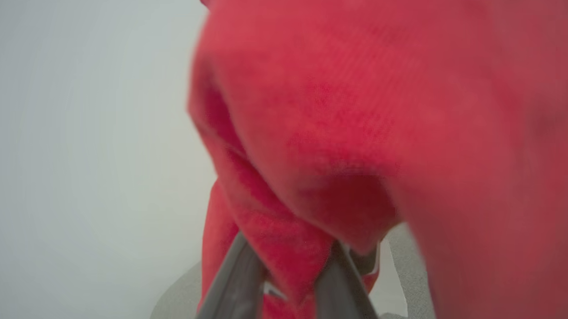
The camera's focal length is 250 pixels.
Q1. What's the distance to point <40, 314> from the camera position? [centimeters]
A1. 42.0 centimeters.

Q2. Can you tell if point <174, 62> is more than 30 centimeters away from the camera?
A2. Yes.

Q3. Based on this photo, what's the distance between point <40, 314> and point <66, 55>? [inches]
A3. 18.3 inches.

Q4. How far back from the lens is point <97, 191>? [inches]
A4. 18.2 inches.

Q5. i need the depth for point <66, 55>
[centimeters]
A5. 42.4 centimeters.

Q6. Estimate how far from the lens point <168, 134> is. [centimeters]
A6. 51.9 centimeters.

